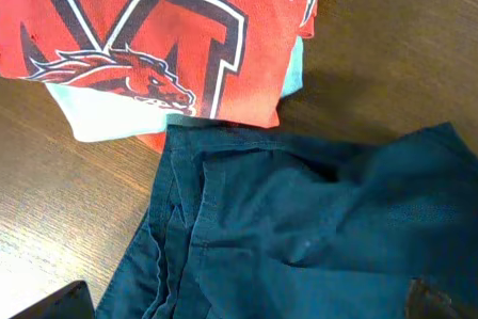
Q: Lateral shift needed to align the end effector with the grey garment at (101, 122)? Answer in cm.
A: It's 10.1cm left.
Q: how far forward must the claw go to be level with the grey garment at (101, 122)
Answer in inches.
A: Approx. 6.1in.
